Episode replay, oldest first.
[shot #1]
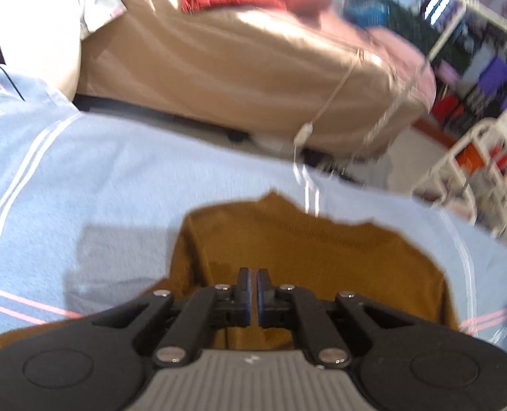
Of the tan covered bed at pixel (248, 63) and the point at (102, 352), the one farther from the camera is the tan covered bed at pixel (248, 63).
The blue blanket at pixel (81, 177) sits 0.229 meters from the camera.
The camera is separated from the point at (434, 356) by 0.050 meters.
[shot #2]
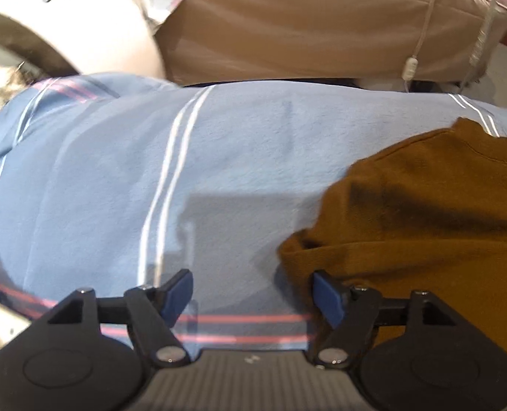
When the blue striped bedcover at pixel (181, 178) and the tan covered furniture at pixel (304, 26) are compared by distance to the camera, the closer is the blue striped bedcover.
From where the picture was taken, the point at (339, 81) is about 0.916 meters away.
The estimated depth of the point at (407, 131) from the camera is 0.194 meters.
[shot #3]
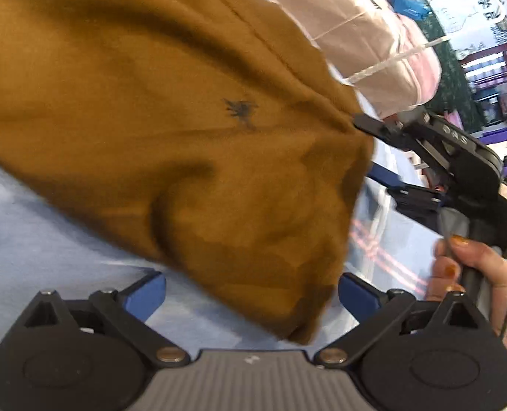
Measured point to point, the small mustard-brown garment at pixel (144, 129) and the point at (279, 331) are 0.123 meters apart.
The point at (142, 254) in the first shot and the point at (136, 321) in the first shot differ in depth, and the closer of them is the point at (136, 321) in the first shot.
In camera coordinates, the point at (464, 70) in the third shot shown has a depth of 2.162 meters.
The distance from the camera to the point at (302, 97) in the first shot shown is 0.892 meters.
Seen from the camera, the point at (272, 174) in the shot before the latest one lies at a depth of 0.194 meters.
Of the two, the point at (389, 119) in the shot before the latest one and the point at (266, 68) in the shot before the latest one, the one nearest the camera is the point at (389, 119) in the shot before the latest one.
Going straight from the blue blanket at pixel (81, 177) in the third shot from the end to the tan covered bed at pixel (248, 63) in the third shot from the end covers 0.717 meters.
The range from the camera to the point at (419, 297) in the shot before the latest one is 0.085 meters.
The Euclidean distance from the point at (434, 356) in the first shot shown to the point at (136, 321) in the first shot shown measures 0.083 meters.
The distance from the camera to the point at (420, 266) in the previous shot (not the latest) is 0.147 meters.
